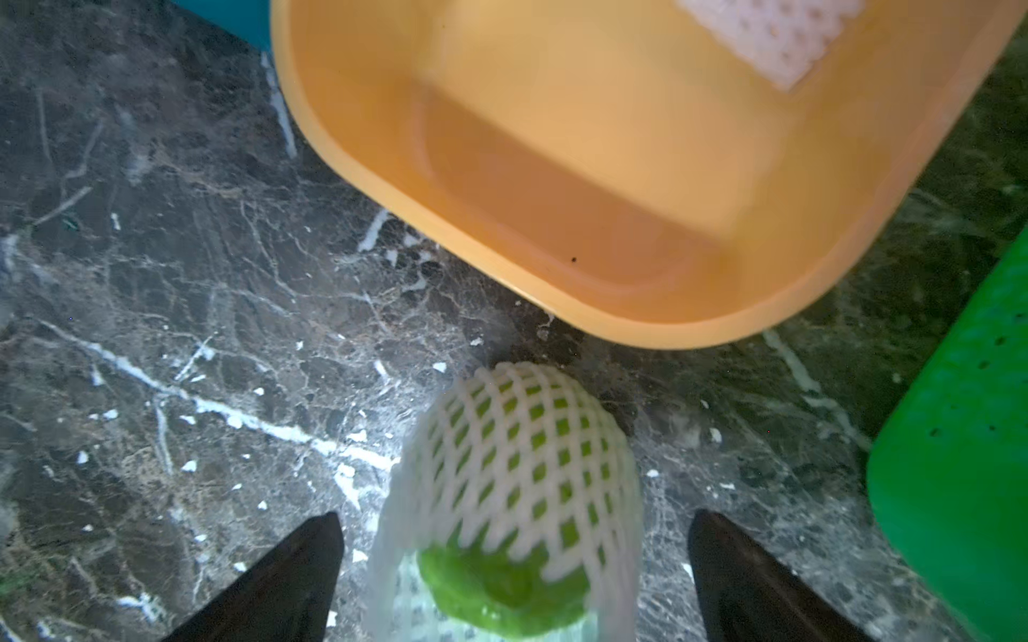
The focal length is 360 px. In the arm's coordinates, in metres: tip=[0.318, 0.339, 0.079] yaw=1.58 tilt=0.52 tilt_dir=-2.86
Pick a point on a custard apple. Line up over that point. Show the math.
Custard apple: pixel (516, 488)
Spot straight below the gripper: (511, 535)
Offset right in the picture ~ 0.002 m
Offset up in the picture ~ 0.012 m
Picture right, in the arm's axes = (cos(yaw), sin(yaw)) = (cos(1.58), sin(1.58)) = (-0.009, 1.000)
Picture up, in the arm's axes = (-sin(yaw), cos(yaw)) = (-1.000, -0.009)
Move = offset right * picture right + offset up * picture up = 0.002 * (-0.009, 1.000) + 0.012 * (-1.000, -0.009) = (-0.012, 0.002) m
Goal = tip + move = (0.318, 0.339) + (-0.012, 0.002) = (0.306, 0.341) m
Distance to move = sqrt((-0.012)**2 + 0.002**2) = 0.012 m
Already lined up (within 0.02 m)? 0.012 < 0.02, so yes
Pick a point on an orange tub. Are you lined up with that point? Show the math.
Orange tub: pixel (657, 334)
Spot straight below the gripper: (511, 535)
Offset right in the picture ~ 0.035 m
Offset up in the picture ~ 0.050 m
Picture right, in the arm's axes = (cos(yaw), sin(yaw)) = (cos(1.58), sin(1.58)) = (-0.009, 1.000)
Picture up, in the arm's axes = (-sin(yaw), cos(yaw)) = (-1.000, -0.009)
Move = offset right * picture right + offset up * picture up = 0.035 * (-0.009, 1.000) + 0.050 * (-1.000, -0.009) = (-0.050, 0.035) m
Goal = tip + move = (0.318, 0.339) + (-0.050, 0.035) = (0.268, 0.374) m
Distance to move = sqrt((-0.050)**2 + 0.035**2) = 0.061 m
Lined up (within 0.02 m)? 0.061 >= 0.02, so no
